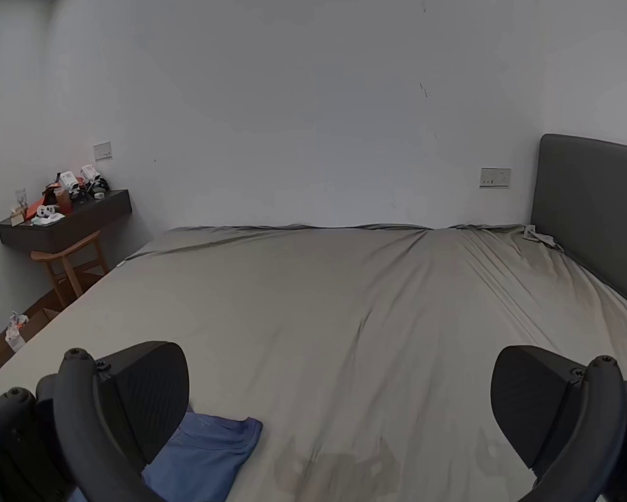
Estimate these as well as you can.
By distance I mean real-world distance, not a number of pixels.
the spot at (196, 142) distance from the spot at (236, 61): 43 centimetres
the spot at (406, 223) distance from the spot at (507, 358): 125 centimetres
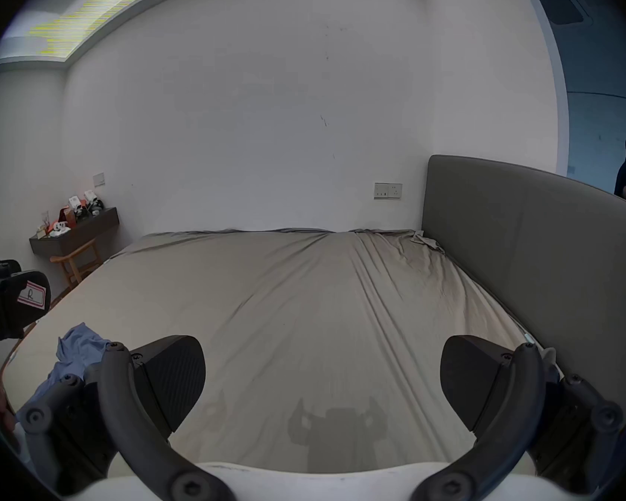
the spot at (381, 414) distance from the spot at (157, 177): 101 centimetres
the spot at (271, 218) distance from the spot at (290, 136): 31 centimetres
